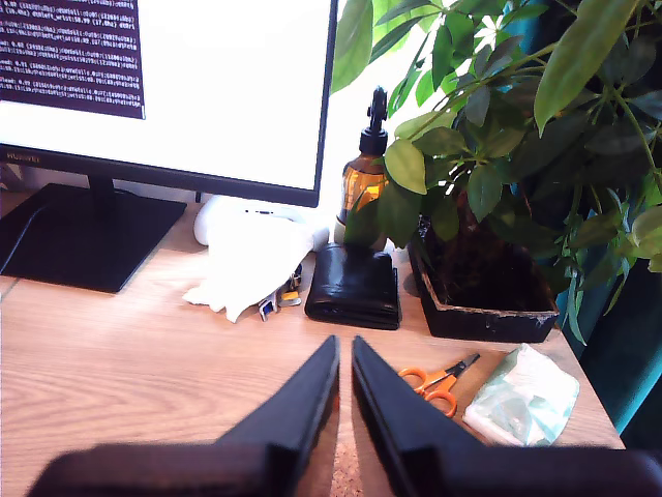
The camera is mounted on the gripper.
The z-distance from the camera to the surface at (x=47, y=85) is 16.1 inches.
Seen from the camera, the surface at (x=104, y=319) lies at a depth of 17.5 inches.
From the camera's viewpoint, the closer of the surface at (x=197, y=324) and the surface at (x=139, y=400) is the surface at (x=139, y=400).
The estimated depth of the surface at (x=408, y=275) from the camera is 21.8 inches.
